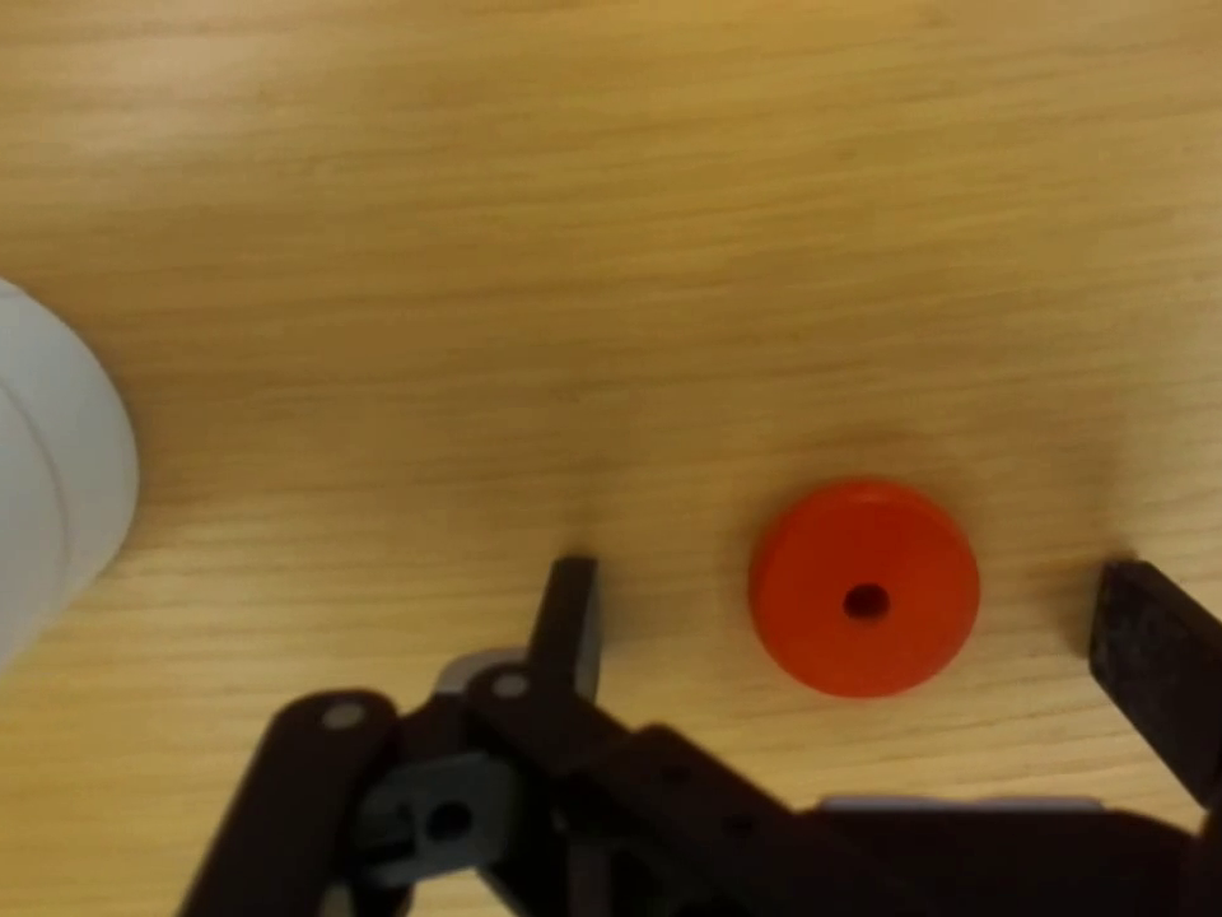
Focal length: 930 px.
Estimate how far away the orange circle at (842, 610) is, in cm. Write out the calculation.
True span ≈ 3.6 cm
Edges: (784, 669), (943, 510)
Span in pixels = √((943 − 784)² + (669 − 510)²) = 225 px
Distance = focal length × true span / span in pixels = 930 × 3.6 / 225 = 14.9 cm
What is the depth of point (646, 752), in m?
0.10
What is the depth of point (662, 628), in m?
0.16
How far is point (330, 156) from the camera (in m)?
0.14
